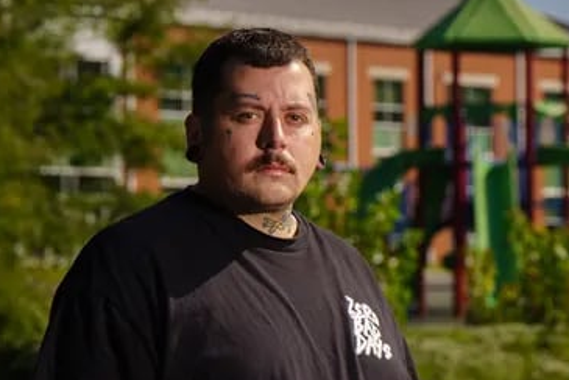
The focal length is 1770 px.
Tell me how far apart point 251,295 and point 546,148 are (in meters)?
27.8

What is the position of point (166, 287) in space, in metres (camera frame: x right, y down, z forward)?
(-0.22, 0.18, 3.23)

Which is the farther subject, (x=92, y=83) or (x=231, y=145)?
(x=92, y=83)

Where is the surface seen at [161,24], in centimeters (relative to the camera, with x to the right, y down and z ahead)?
(-131, -177, 1882)

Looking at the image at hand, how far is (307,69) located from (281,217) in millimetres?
300

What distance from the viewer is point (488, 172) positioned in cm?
3034

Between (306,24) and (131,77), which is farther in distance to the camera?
(306,24)

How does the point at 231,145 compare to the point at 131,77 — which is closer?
the point at 231,145

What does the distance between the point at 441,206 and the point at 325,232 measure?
1140 inches

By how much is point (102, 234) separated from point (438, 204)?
28777 mm

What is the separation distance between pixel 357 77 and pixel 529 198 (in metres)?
24.3

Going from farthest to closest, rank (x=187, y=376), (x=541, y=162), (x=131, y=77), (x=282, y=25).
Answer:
(x=282, y=25) > (x=541, y=162) > (x=131, y=77) > (x=187, y=376)

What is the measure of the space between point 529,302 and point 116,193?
4.34 m

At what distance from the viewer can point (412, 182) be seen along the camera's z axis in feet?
126

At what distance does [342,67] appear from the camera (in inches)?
2175

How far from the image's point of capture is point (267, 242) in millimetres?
3378

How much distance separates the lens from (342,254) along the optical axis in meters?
3.56

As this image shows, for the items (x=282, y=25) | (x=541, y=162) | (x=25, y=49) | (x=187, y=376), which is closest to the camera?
(x=187, y=376)

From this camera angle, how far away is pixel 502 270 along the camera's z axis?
2725cm

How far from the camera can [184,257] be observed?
3.27 meters

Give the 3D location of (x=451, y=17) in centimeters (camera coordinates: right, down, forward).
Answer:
(301, -311, 3190)

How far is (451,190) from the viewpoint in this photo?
32.5 m

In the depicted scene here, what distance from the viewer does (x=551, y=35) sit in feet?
104
